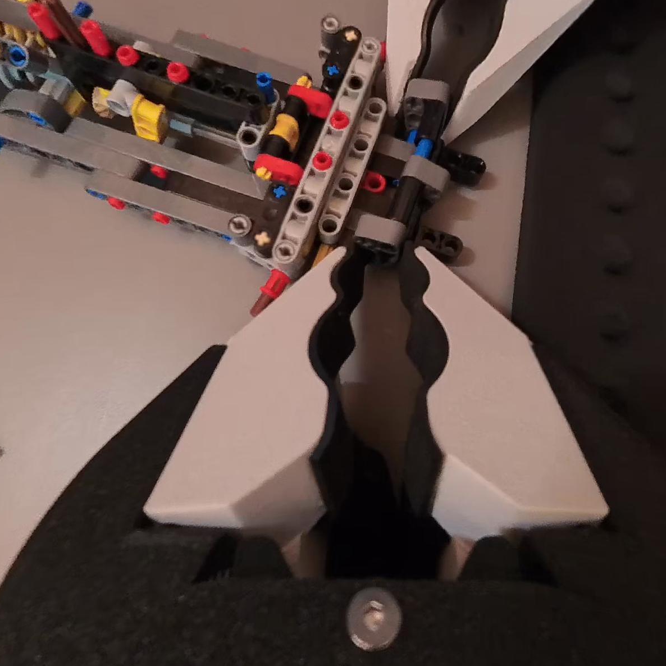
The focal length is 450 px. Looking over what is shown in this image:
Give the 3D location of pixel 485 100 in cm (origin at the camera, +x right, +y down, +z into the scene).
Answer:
(5.4, -8.2, 14.7)

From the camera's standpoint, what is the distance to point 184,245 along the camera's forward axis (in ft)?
0.546

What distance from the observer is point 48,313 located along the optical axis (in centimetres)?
16.5

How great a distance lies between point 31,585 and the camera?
0.063m

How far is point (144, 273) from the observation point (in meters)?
0.166

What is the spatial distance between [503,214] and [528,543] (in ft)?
0.414

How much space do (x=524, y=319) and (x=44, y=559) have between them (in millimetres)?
125

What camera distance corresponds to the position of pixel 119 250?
0.168 m

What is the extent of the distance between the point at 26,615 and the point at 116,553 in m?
0.010

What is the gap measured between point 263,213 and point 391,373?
0.214 feet

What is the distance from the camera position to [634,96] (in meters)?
0.141

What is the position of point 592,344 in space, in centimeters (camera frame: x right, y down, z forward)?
(7.7, 0.3, 12.6)

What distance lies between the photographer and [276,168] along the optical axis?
13.8 cm

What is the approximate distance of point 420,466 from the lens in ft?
0.450

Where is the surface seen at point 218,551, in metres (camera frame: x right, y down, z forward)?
(-0.015, 0.029, 0.064)

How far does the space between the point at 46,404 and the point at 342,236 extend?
4.30 inches

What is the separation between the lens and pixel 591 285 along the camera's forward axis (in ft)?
0.424
